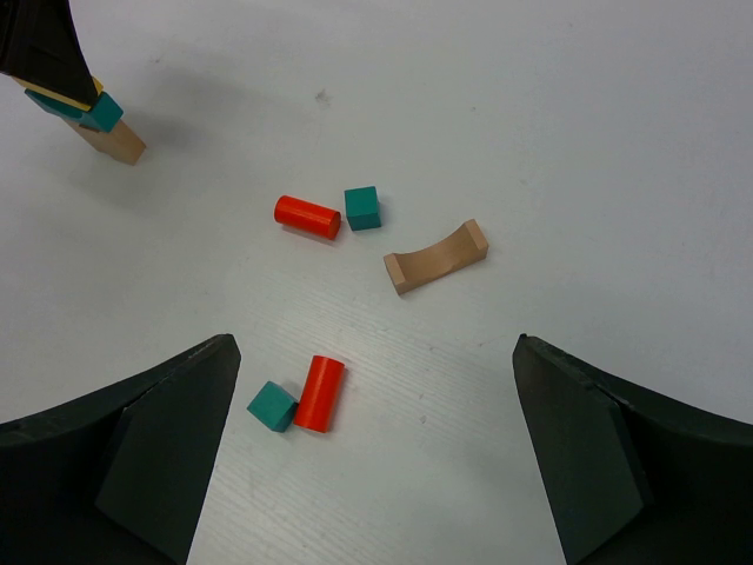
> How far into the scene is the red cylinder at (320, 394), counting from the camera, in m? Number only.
0.317
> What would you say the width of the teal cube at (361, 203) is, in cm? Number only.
2.6
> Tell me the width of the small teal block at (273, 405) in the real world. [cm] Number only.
2.9
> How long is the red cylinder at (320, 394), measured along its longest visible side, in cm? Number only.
4.8
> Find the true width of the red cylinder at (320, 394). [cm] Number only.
2.4
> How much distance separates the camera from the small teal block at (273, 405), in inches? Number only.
12.4
